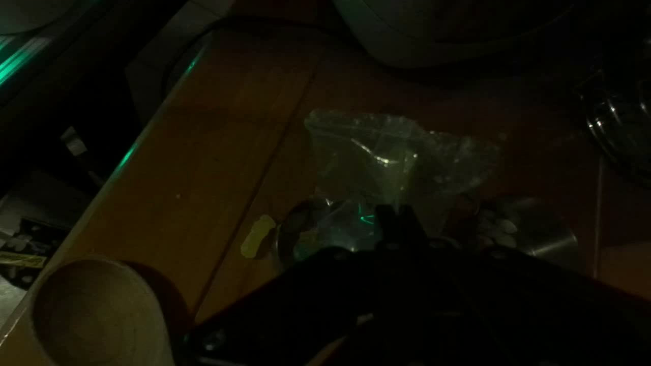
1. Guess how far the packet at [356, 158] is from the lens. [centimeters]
18.4
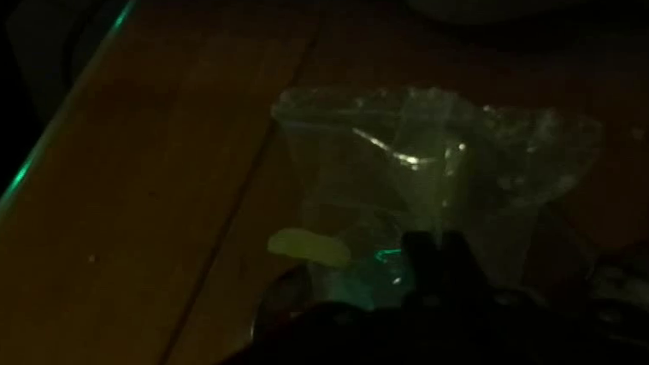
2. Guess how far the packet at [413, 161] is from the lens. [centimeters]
17.5
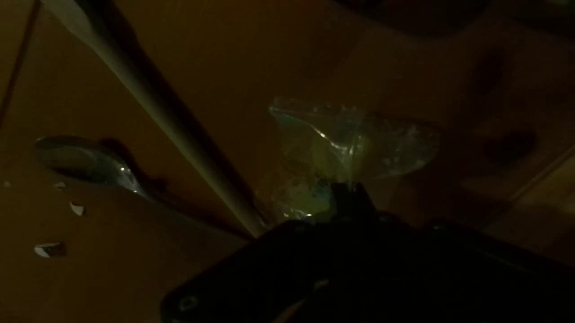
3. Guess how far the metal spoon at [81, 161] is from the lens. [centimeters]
20.7
